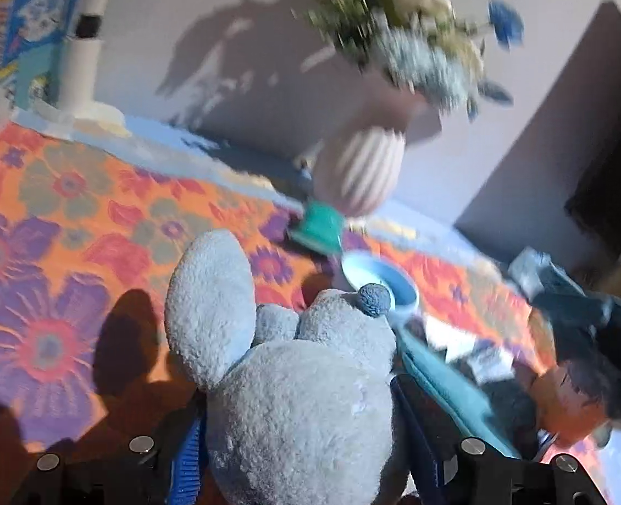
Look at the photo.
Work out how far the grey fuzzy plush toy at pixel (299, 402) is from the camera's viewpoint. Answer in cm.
8.1 centimetres
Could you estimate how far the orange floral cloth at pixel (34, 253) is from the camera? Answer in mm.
177 millimetres
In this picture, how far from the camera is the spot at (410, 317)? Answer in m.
0.260 metres
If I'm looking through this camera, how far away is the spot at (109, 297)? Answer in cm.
18.4 centimetres
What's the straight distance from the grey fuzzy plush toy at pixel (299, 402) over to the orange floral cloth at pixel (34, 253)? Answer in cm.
21.6 centimetres
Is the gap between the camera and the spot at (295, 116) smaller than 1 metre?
yes
